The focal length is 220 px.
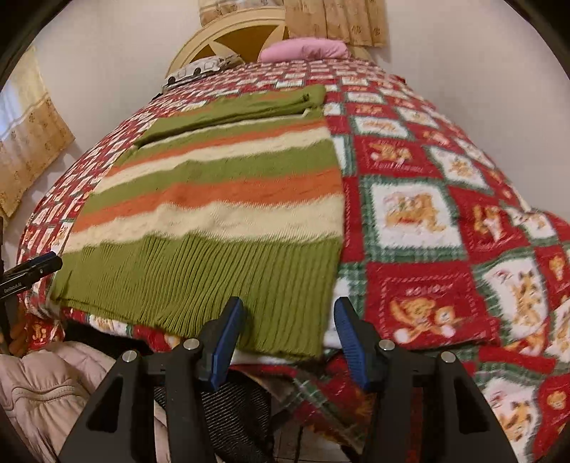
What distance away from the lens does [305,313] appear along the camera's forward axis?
119 millimetres

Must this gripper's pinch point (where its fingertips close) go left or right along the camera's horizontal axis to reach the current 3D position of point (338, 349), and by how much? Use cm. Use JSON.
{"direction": "right", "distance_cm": 2.8}

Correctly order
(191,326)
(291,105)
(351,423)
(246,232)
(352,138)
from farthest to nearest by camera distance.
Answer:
(291,105) → (352,138) → (246,232) → (191,326) → (351,423)

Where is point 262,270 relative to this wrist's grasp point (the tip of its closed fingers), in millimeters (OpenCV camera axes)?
(-16, -21, 8)

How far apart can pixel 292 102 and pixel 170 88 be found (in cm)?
160.8

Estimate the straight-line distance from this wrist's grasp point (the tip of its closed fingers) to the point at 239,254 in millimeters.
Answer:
47

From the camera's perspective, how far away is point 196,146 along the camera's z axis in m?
0.263

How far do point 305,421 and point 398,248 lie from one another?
0.415ft

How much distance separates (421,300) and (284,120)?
29.4 cm

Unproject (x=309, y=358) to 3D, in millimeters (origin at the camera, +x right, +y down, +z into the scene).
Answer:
(12, 59, 105)

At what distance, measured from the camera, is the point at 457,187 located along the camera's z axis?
0.169 m

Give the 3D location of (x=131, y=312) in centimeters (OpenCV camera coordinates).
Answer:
(-11.6, 5.1, 13.1)

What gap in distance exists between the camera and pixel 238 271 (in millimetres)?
139

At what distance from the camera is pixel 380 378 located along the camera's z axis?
0.060m

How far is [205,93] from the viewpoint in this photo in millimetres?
652

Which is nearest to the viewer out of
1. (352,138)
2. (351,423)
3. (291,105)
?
(351,423)

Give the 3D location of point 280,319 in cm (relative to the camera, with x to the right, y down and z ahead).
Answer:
(-0.3, 4.1, 11.8)

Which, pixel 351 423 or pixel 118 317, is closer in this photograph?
pixel 351 423

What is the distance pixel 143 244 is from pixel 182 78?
1.718 m

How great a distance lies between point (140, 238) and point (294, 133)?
0.686ft

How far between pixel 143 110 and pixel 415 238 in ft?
4.577

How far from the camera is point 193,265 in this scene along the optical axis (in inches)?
5.66

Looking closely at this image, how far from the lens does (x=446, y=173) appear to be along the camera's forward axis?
7.22 inches

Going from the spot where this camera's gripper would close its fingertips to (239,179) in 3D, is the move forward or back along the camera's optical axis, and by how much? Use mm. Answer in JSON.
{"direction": "forward", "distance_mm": 68}

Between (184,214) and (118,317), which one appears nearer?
(118,317)

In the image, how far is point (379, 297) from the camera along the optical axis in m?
0.121

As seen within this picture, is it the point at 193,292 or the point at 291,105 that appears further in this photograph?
the point at 291,105
